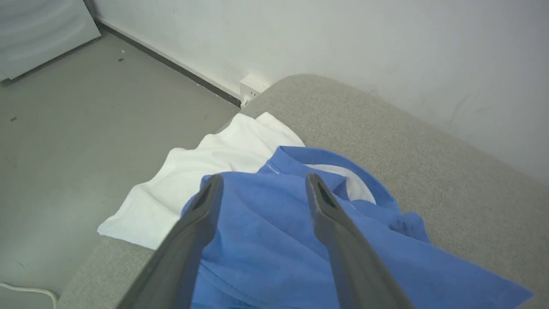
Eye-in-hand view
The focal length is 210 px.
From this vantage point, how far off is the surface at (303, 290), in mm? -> 141 mm
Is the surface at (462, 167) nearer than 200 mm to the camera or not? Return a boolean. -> false
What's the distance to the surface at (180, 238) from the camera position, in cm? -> 6.7 cm
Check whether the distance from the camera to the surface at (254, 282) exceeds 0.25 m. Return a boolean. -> false
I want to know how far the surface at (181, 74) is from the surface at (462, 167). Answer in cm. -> 115.8 cm
